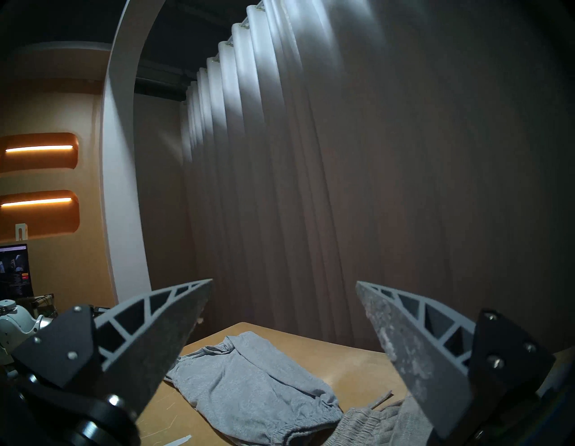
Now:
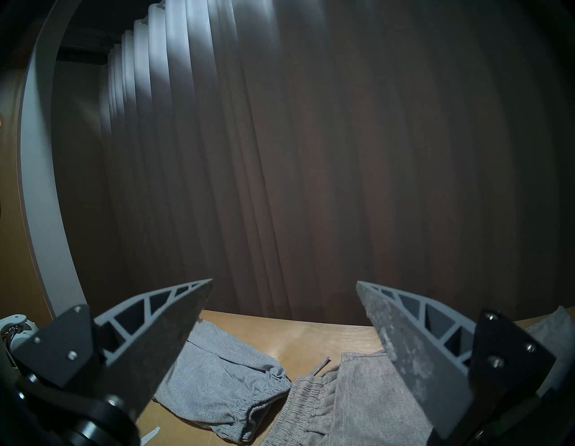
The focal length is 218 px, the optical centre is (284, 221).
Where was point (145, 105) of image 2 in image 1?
[221, 136]
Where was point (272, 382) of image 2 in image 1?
[320, 409]
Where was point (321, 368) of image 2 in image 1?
[381, 402]
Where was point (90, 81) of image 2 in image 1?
[171, 115]
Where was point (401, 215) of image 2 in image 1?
[484, 236]
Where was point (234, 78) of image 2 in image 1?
[300, 104]
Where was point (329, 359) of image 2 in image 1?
[391, 393]
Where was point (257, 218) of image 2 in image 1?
[322, 239]
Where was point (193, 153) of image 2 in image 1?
[262, 178]
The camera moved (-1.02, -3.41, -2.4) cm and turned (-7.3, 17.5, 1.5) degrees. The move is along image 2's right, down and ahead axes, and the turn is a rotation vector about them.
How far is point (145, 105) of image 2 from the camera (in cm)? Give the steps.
In image 1: (221, 136)
Lens distortion: too large to triangulate
Depth by eye ≈ 143.5 cm
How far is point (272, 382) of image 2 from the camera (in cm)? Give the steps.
In image 1: (320, 409)
Lens distortion: too large to triangulate
Depth by eye ≈ 31.0 cm
